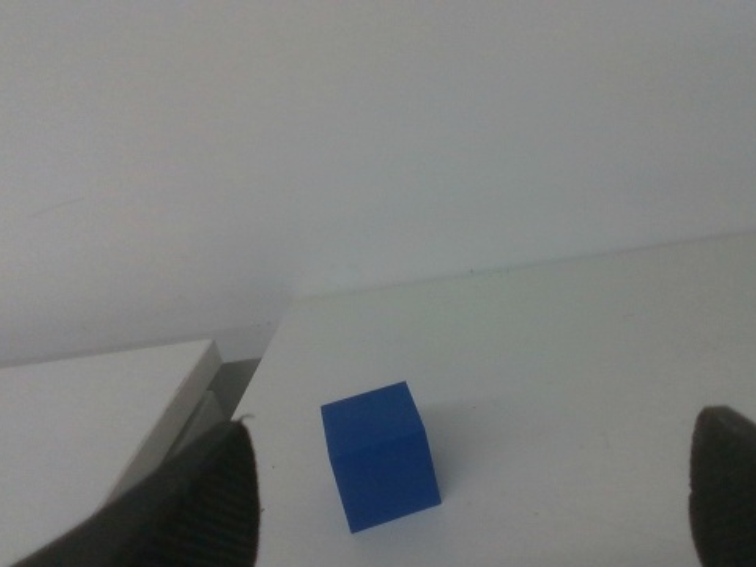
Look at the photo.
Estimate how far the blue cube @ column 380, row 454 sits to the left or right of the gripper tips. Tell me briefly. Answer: 40 mm left or so.
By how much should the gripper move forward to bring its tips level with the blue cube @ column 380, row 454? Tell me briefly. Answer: 202 mm.
